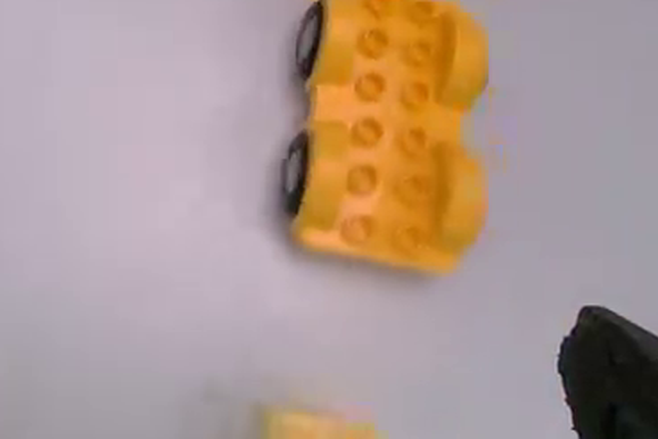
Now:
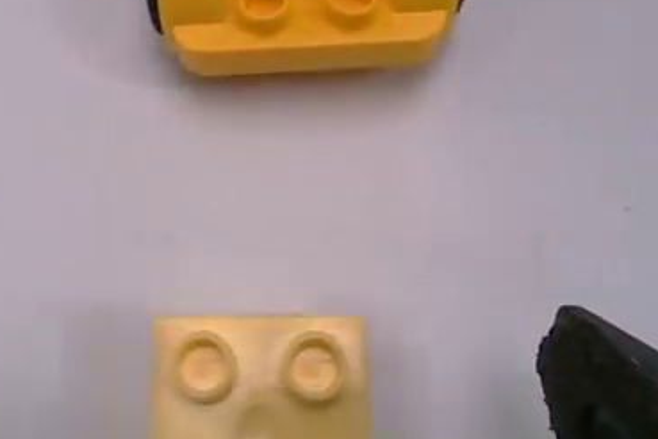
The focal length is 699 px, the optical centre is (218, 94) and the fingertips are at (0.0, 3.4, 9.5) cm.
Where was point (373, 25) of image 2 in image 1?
[417, 255]
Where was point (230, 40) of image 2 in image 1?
[333, 243]
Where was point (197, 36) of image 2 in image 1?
[315, 236]
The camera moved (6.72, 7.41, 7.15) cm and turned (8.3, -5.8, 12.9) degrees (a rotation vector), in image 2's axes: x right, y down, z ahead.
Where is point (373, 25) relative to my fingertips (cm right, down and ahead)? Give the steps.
Same point in image 1: (417, 255)
Lens distortion: small
Corrected for the turn = (417, 255) rotated by (-8.3, 5.8, -12.9) degrees = (552, 312)
Shift in y = 312 - 25 = 287 px
Pixels from centre = 312 - 94 = 218 px
Depth = (focal length × move down - pixels from centre × move ahead) / shift = (699 × 7.41 - 218 × 7.15) / 287 = (5179.59 - 1558.7) / 287 = 3620.89 / 287 = 12.6 cm
Right of the camera = (x - centre x) × depth / focal length = (373 - 218) × 12.6 / 699 = 2.8 cm
Down from the camera = (y - centre y) × depth / focal length = (25 - 94) × 12.6 / 699 = -1.2 cm
From the fingertips = (right, down, depth) - fingertips = (2.8, -1.2, 12.6) - (0.0, 3.4, 9.5) = (2.8, -4.6, 3.1) cm
If I closed now, would that point be between the fingertips? no
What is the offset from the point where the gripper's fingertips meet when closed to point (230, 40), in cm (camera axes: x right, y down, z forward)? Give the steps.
Same point in image 1: (333, 243)
Lens distortion: small
Corrected for the turn = (333, 243) rotated by (-8.3, 5.8, -12.9) degrees = (458, 317)
Shift in y = 317 - 40 = 277 px
Pixels from centre = 317 - 94 = 223 px
Depth = (focal length × move down - pixels from centre × move ahead) / shift = (699 × 7.41 - 223 × 7.15) / 277 = (5179.59 - 1594.45) / 277 = 3585.14 / 277 = 12.9 cm
Right of the camera = (x - centre x) × depth / focal length = (230 - 218) × 12.9 / 699 = 0.2 cm
Down from the camera = (y - centre y) × depth / focal length = (40 - 94) × 12.9 / 699 = -1.0 cm
From the fingertips = (right, down, depth) - fingertips = (0.2, -1.0, 12.9) - (0.0, 3.4, 9.5) = (0.2, -4.4, 3.4) cm
If I closed now, would that point be between the fingertips? no
